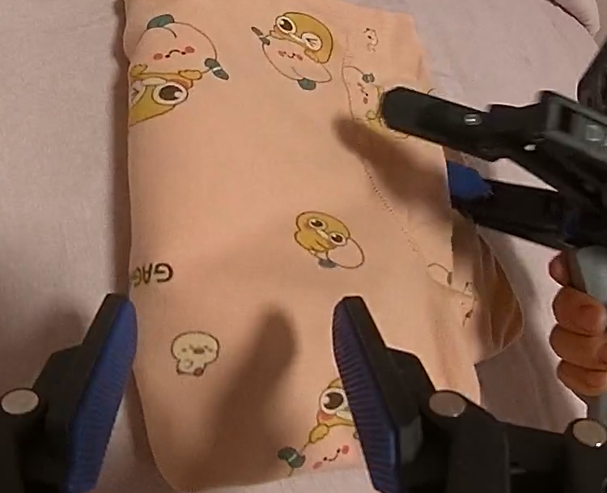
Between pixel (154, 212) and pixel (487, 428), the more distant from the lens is pixel (154, 212).
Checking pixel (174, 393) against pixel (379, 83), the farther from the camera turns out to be pixel (379, 83).
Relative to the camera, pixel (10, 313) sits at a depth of 121 mm.
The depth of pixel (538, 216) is 209 mm.
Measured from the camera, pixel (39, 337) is 124 mm away.
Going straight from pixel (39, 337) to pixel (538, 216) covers 204 mm.
